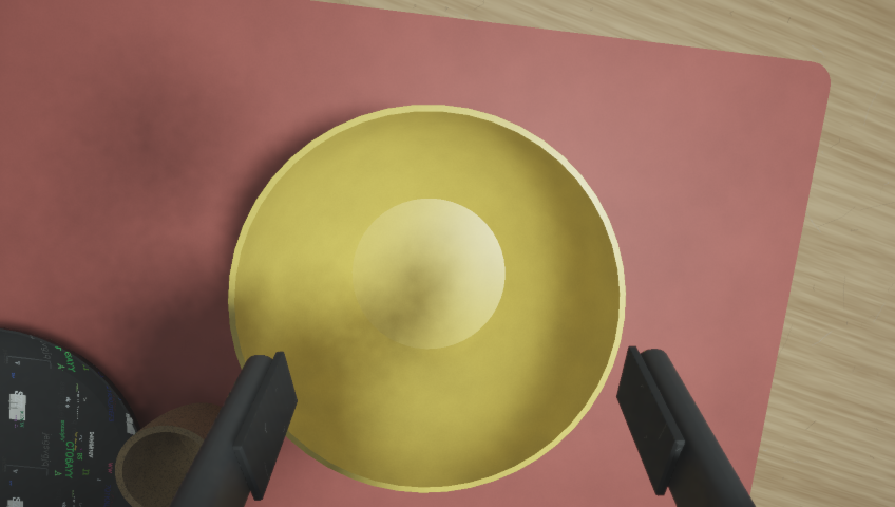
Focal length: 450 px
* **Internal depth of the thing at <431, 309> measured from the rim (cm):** 8
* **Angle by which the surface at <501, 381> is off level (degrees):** 61
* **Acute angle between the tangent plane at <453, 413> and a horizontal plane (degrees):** 64
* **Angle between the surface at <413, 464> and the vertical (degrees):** 8
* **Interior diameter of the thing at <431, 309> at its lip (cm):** 16
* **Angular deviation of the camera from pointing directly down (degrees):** 8
